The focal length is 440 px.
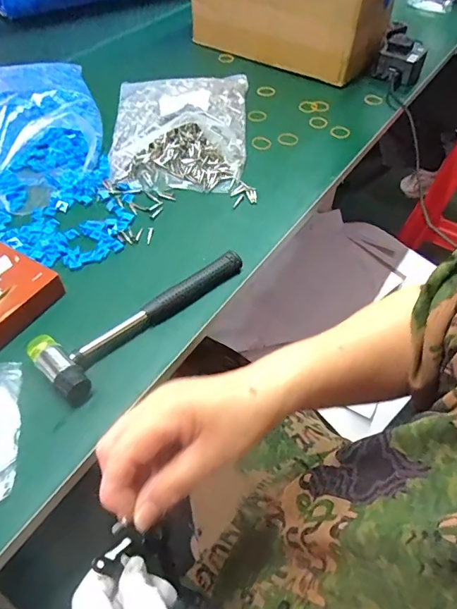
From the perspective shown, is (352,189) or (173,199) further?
(352,189)

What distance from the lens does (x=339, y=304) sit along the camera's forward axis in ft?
3.453

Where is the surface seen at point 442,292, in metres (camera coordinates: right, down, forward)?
(0.185, -0.010, 0.380)

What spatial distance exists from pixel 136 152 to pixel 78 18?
2.118 feet

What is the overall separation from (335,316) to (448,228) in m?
0.723

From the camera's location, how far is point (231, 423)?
29.5 cm

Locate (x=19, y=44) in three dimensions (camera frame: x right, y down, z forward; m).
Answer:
(-0.506, -0.629, 1.064)

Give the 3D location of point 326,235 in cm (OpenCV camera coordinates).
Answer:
(26.3, -18.4, 117.4)

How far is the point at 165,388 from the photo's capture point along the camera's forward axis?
31.1 cm

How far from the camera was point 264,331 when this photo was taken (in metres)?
0.993

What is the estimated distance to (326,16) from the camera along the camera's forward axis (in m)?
0.763

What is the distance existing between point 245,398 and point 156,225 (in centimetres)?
32.9

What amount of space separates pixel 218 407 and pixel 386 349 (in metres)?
0.159

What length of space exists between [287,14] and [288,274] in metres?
0.530

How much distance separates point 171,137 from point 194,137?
1.36 inches

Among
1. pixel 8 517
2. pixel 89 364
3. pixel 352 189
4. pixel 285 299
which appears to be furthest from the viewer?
pixel 352 189

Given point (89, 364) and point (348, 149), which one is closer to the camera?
point (89, 364)

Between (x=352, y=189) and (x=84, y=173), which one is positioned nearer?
(x=84, y=173)

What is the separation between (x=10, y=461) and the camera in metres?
0.377

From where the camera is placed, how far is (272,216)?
591mm

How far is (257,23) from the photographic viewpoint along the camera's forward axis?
83.4cm

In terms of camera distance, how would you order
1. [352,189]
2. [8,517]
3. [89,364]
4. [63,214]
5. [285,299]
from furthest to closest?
[352,189] > [285,299] > [63,214] > [89,364] > [8,517]

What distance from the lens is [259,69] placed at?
2.884ft
